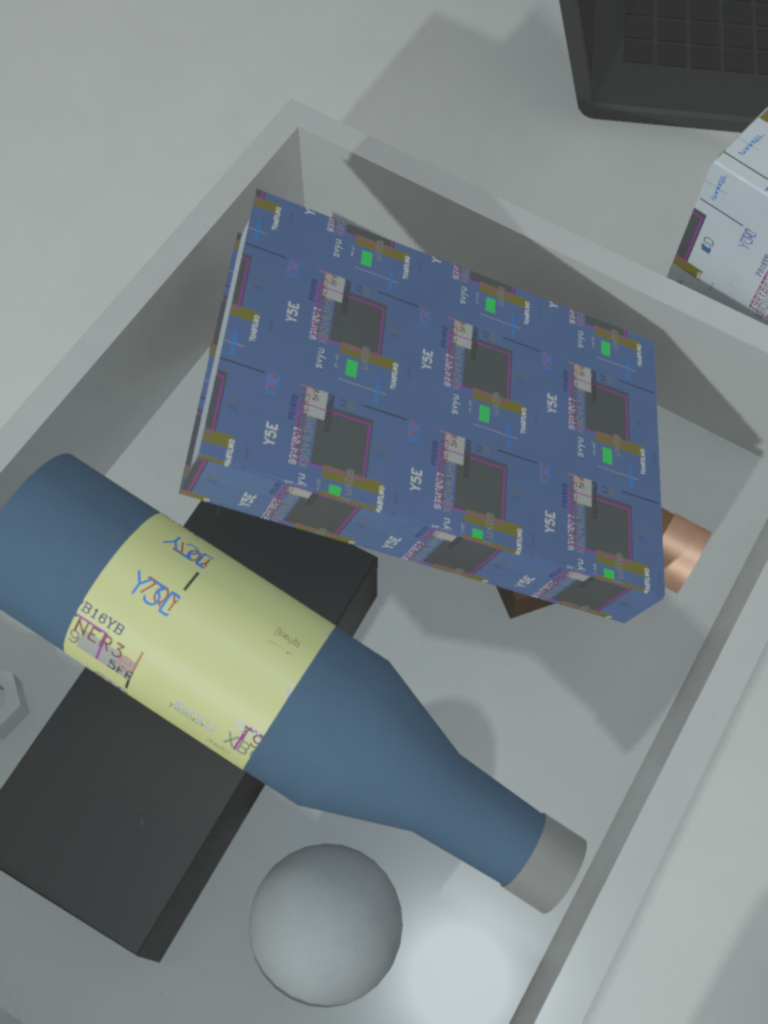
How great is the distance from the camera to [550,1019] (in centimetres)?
35.3

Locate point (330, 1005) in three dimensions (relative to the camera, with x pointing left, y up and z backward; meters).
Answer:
(0.019, -0.175, -0.390)

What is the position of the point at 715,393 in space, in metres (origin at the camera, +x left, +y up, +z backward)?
(-0.152, 0.054, -0.503)

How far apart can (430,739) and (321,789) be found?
0.041 m

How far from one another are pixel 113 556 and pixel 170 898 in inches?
4.97

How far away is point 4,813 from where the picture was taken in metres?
0.403

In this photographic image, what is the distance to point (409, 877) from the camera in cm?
44.0

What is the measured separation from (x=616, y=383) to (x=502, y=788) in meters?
0.175

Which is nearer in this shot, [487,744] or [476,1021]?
[476,1021]

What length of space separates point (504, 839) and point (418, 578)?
0.482 feet

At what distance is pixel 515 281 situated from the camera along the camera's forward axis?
1.697ft

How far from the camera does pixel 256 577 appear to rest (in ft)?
1.280

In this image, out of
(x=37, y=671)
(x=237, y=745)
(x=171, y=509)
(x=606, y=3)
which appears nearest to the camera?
(x=237, y=745)

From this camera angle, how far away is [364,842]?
44.5 centimetres

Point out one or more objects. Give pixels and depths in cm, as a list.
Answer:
- bottle (258, 676): 36.4 cm
- ball (325, 925): 37.9 cm

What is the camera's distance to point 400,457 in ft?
1.288

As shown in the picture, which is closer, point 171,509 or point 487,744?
point 487,744

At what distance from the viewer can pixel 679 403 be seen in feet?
1.718
